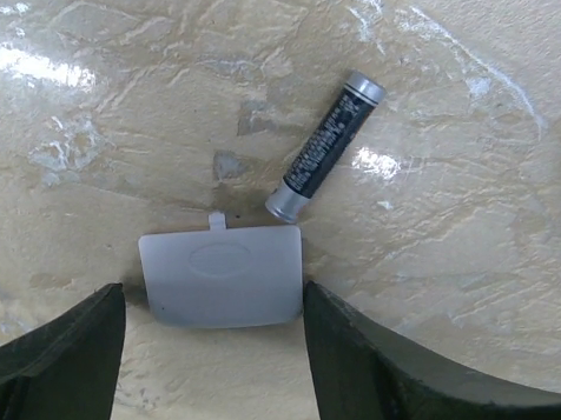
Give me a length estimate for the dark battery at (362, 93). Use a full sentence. The physical length of the dark battery at (362, 93) comes to roughly 1.7 inches.
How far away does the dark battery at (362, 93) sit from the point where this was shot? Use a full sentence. From the lens, the dark battery at (362, 93) is about 4.5 inches away.
